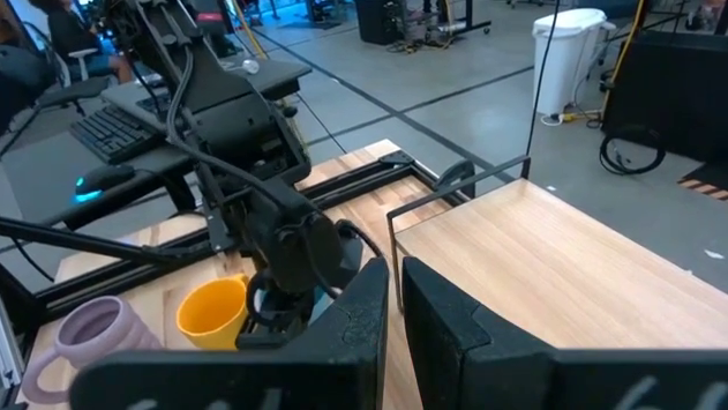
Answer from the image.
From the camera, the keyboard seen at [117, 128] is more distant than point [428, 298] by 97 centimeters.
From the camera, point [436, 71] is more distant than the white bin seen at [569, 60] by 138 centimeters.
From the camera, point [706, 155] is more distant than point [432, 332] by 188 centimeters.
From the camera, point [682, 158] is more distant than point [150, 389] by 205 centimeters.
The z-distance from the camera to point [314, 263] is 29 centimeters.
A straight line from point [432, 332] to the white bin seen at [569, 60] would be 291 centimeters long.
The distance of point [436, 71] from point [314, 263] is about 391 centimeters.
